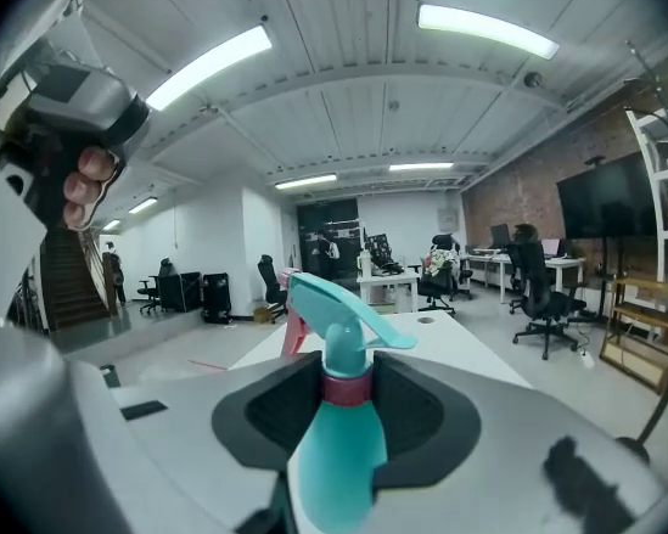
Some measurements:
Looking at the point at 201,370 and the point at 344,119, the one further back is the point at 344,119.
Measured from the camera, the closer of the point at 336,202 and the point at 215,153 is the point at 215,153.
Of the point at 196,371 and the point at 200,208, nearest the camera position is the point at 196,371.
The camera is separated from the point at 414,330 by 0.5m.
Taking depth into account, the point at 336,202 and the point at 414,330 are 4.9m apart.
